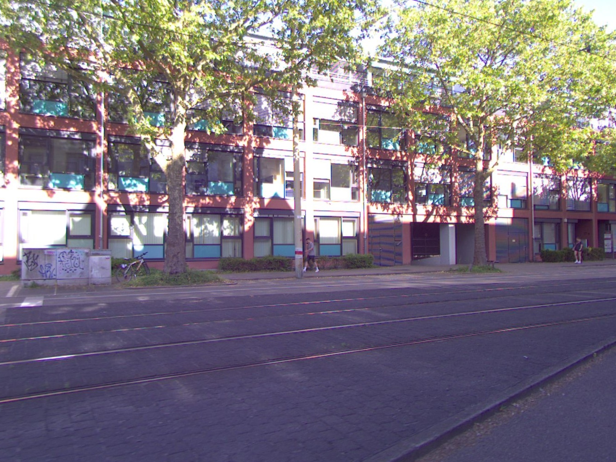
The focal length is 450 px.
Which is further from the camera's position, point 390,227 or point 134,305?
point 390,227

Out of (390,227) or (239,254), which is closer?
(239,254)

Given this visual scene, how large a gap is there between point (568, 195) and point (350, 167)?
807 inches

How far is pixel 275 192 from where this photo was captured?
2519 cm

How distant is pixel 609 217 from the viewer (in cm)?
4036

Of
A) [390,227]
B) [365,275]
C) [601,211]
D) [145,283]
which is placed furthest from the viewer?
[601,211]

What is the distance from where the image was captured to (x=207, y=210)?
2345 centimetres

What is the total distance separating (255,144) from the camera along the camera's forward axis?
80.4 feet

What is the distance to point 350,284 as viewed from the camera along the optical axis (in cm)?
1501

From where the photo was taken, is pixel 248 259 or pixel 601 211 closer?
pixel 248 259

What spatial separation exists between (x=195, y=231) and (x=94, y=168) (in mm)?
5799

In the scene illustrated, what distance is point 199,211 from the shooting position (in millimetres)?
23423

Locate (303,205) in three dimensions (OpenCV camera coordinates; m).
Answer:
(-0.28, -1.40, 25.89)

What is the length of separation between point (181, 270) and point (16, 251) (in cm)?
818

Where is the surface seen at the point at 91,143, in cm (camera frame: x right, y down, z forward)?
(-1023, -398, 2048)

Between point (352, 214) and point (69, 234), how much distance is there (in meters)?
15.8

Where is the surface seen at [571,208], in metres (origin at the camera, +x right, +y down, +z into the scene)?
(20.62, -1.66, 37.91)

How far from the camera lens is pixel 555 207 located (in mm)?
36946

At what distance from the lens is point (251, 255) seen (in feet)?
74.6

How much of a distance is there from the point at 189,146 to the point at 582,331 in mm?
19600

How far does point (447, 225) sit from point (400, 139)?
670cm

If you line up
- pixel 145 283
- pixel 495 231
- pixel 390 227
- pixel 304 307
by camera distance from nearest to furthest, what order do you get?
pixel 304 307
pixel 145 283
pixel 390 227
pixel 495 231

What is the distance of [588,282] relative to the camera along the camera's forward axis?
14.8 metres
